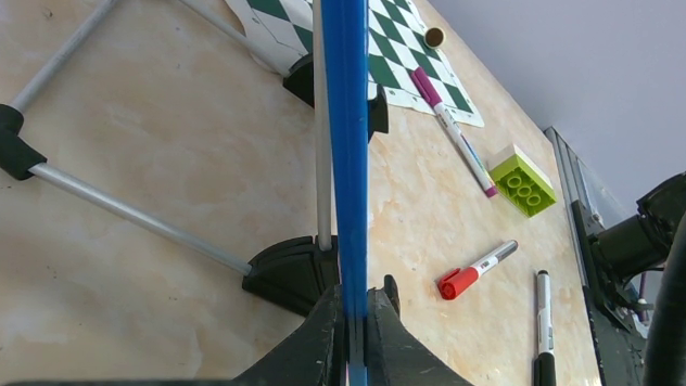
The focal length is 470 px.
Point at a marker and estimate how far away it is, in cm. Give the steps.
Location: (421, 80)
Endpoints: (415, 71), (494, 195)
Span in the image = sqrt((494 - 415)**2 + (195 - 71)**2) = 147 px
True span ~ 14.2 cm
Depth = focal length * true span / span in the image = 470 * 14.2 / 147 = 45.4 cm
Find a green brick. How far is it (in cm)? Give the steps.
Location: (523, 183)
Endpoints: (507, 197), (537, 168)
Span in the image = sqrt((537 - 507)**2 + (197 - 168)**2) = 42 px
True span ~ 4.0 cm
Depth = focal length * true span / span in the image = 470 * 4.0 / 42 = 44.8 cm
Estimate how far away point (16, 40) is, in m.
0.176
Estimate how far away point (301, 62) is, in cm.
28.8
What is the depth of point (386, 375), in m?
0.080
